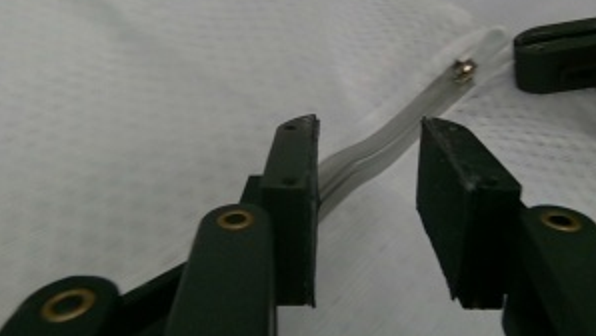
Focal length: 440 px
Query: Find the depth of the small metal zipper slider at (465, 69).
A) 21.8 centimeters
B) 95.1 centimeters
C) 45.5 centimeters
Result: A)
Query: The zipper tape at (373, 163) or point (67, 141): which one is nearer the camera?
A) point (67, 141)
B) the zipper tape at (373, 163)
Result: A)
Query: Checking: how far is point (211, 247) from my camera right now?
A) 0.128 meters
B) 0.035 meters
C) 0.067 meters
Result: C)
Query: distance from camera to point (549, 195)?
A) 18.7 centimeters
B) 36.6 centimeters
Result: A)
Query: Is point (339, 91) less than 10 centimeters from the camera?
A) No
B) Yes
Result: A)
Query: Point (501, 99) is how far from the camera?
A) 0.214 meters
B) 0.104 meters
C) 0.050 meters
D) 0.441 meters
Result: A)
